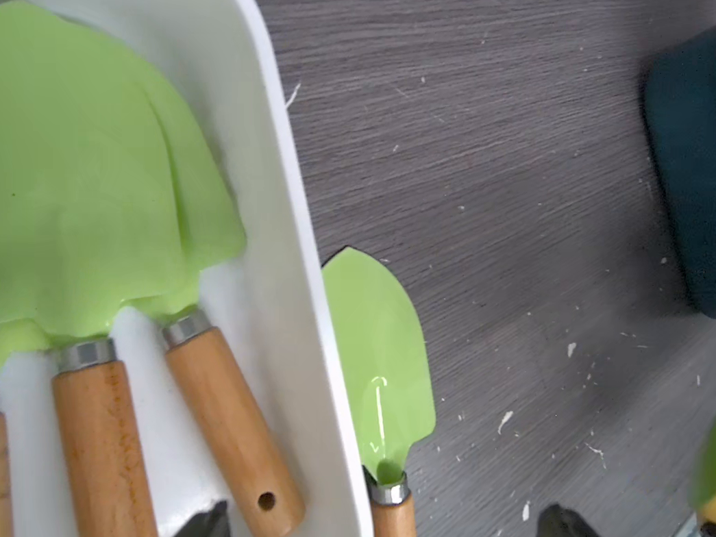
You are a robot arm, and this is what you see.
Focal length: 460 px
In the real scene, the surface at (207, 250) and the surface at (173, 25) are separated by 72 mm, point to point.
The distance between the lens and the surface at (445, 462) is 253 mm.
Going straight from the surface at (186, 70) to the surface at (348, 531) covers 163 mm.
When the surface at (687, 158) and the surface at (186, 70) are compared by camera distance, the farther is the surface at (687, 158).
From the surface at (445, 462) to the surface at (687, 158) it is 281 mm.
